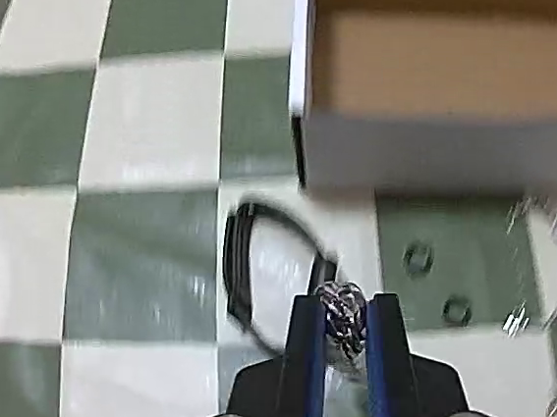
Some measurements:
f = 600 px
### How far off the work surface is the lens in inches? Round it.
10 in

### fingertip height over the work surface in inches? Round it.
5 in

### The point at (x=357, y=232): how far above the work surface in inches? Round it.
0 in

